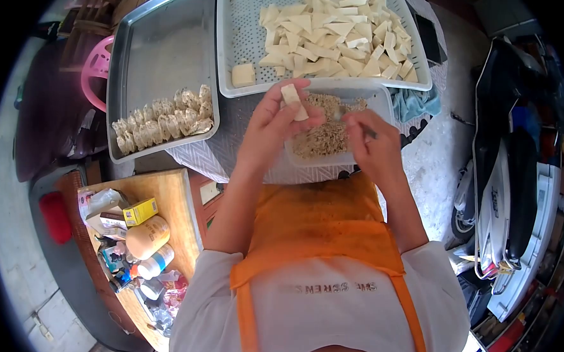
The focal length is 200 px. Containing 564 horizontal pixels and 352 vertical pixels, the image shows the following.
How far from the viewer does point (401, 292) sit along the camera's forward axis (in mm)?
166

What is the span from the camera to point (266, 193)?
1.453 ft

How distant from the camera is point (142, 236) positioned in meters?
0.452

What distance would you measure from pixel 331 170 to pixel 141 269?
629 millimetres

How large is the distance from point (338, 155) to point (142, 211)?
57.3 cm

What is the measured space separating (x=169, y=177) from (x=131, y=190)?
0.186m

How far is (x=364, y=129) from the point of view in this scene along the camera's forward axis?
24.7 centimetres

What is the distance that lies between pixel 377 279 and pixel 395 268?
0.103 ft

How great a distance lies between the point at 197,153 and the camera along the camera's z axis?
40.3 centimetres

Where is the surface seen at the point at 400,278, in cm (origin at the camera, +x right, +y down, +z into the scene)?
(14.7, 12.6, 18.5)

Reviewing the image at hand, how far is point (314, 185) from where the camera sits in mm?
437

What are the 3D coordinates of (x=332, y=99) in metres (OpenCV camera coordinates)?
(0.100, -0.156, 0.366)

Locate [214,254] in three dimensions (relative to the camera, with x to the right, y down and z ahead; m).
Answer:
(-0.116, 0.132, 0.299)

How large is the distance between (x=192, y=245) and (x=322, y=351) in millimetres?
596

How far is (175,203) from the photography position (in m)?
0.575

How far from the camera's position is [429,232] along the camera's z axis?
3.964 ft

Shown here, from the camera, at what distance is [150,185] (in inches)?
22.18

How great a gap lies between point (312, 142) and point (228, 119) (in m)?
0.179
